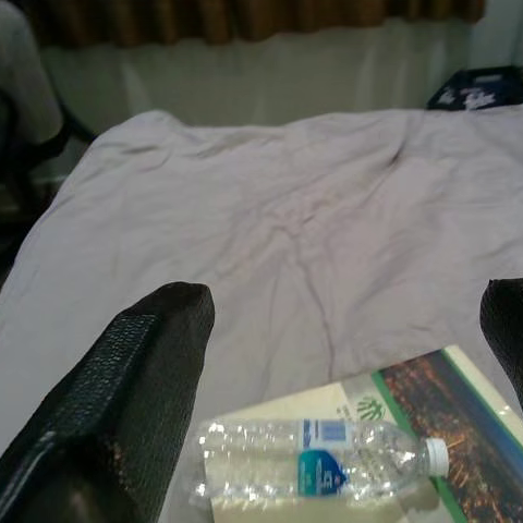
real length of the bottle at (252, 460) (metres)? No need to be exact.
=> About 0.21 m
